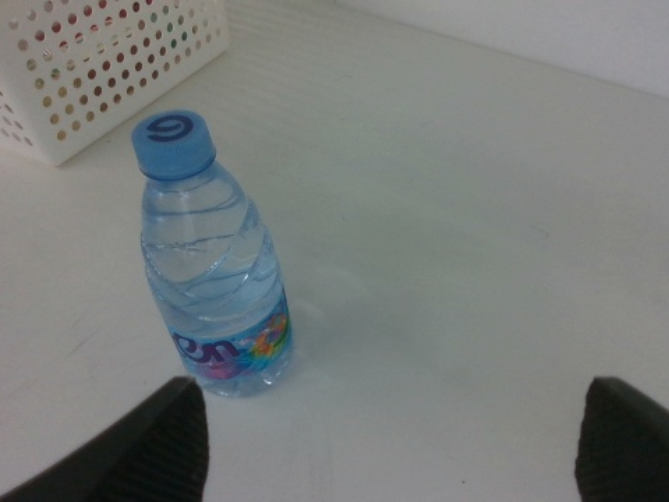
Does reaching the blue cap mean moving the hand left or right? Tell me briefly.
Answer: Left.
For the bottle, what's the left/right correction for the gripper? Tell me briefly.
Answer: Should be 7.6 centimeters left.
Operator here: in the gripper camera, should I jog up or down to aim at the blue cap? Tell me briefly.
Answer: Up, as the camera sees it.
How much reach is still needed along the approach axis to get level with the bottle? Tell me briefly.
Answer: Still 16.8 centimeters.
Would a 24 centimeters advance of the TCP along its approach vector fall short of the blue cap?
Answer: nope
